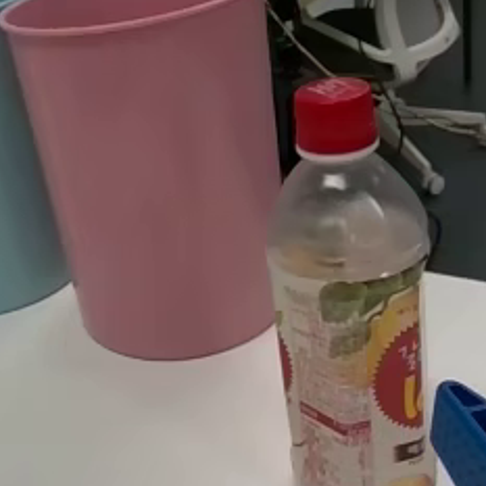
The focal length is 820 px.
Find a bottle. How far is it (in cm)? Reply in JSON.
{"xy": [353, 347], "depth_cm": 33.4}
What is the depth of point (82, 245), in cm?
51.1
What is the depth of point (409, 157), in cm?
239.9
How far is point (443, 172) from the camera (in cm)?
246.2
